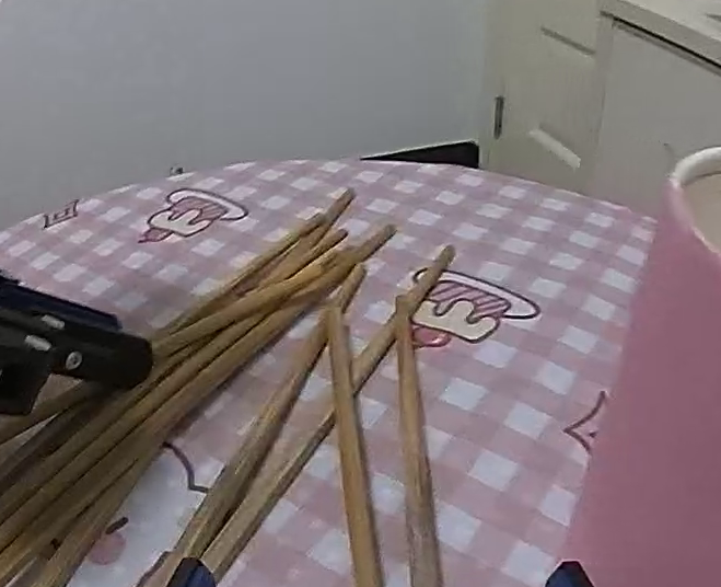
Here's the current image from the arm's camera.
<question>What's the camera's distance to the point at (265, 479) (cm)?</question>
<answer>20.0</answer>
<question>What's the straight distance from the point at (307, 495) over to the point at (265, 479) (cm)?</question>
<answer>1.5</answer>
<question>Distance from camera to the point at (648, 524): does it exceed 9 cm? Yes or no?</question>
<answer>yes</answer>
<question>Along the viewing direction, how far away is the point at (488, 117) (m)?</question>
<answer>1.718</answer>
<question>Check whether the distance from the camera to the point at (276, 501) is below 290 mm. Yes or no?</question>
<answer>yes</answer>
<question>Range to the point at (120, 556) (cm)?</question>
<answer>17.8</answer>
